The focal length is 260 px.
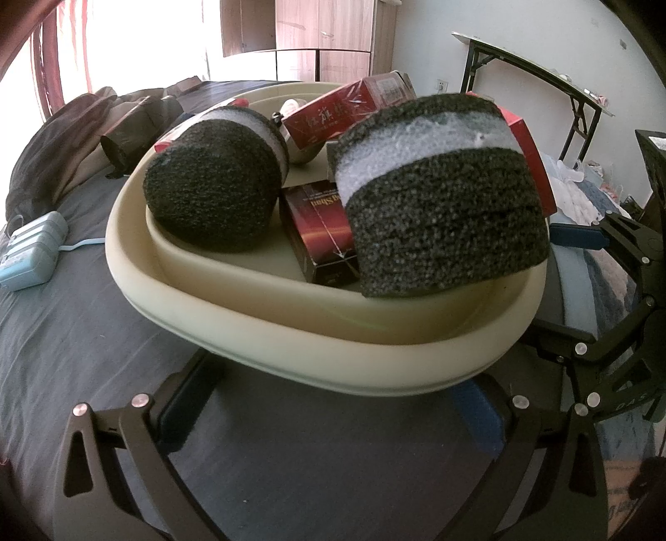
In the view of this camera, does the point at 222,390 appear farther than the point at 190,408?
Yes

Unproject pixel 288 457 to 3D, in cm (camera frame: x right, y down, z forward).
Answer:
(-1.7, 7.8, 8.7)

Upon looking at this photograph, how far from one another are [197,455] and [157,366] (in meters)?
0.053

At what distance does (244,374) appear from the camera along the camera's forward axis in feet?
0.357

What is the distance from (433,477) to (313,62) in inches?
74.24

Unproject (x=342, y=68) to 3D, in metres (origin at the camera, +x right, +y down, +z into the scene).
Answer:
(0.084, -1.294, 1.234)

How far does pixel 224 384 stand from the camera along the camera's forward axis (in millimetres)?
105

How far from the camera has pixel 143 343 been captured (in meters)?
0.114

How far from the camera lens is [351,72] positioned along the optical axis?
1.242m

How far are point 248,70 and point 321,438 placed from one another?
2.214 m

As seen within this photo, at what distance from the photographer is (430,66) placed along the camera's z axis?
50.20 inches

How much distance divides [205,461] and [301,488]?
4.5cm

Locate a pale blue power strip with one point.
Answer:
[33,254]

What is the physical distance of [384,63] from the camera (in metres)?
1.276

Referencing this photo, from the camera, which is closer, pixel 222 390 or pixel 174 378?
pixel 174 378

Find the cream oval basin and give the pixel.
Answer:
(316, 350)

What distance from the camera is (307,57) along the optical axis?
123.2 centimetres

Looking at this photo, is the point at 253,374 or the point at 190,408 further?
the point at 253,374

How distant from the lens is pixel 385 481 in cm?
8.0
